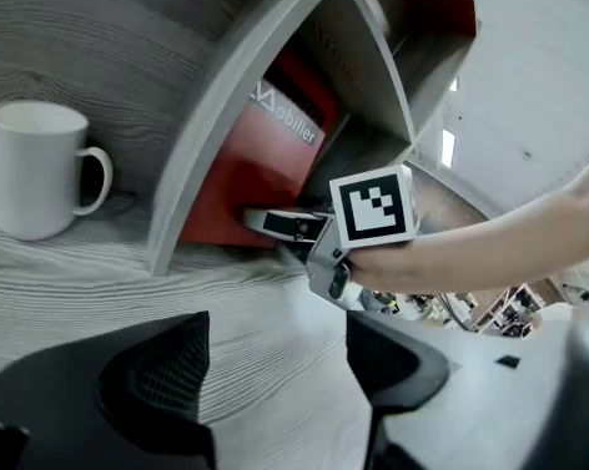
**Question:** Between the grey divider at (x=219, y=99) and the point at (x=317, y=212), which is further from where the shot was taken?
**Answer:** the point at (x=317, y=212)

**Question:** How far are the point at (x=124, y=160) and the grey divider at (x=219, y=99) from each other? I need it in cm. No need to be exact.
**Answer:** 17 cm

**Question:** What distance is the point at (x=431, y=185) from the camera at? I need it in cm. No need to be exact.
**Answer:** 428 cm

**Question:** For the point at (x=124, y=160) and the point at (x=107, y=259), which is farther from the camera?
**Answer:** the point at (x=124, y=160)

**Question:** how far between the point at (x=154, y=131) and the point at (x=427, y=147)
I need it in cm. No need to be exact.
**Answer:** 510 cm

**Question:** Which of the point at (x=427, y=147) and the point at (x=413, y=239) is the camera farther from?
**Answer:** the point at (x=427, y=147)

